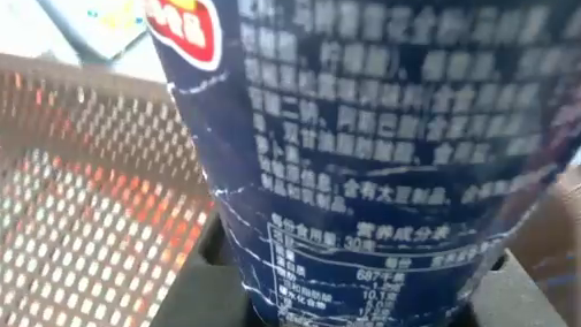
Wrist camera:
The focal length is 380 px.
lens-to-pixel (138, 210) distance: 0.280m
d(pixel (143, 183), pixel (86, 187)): 0.046m
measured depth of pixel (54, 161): 0.310m
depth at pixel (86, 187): 0.296m
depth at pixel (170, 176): 0.282m
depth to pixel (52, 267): 0.268m
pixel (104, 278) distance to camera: 0.258m
